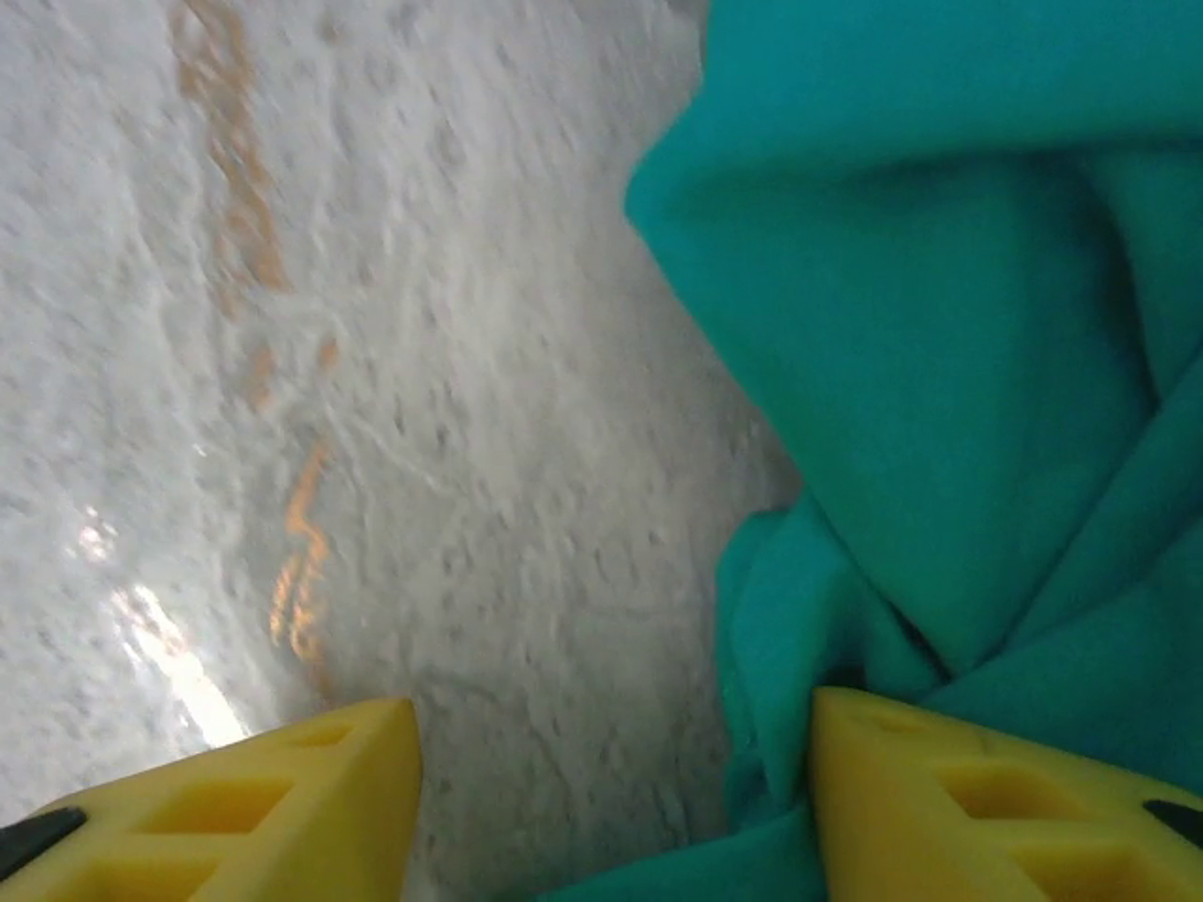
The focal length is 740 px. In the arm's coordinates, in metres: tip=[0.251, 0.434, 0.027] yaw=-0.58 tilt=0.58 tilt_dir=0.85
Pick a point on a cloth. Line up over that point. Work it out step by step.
Cloth: at (940, 282)
Going straight down, the gripper lands at: (608, 720)
Gap right in the picture ≈ 0.035 m
Gap up in the picture ≈ 0.051 m
Picture right, in the arm's axes = (cos(yaw), sin(yaw)) = (cos(-0.58), sin(-0.58)) = (0.836, -0.548)
Picture up, in the arm's axes = (-sin(yaw), cos(yaw)) = (0.548, 0.836)
Move = gap right * picture right + gap up * picture up = 0.035 * (0.836, -0.548) + 0.051 * (0.548, 0.836) = (0.057, 0.023) m
Target = tip + move = (0.251, 0.434) + (0.057, 0.023) = (0.308, 0.457) m
Distance to move = sqrt(0.057^2 + 0.023^2) = 0.061 m
Lined up already (within 0.02 m)? 0.061 >= 0.02, so no
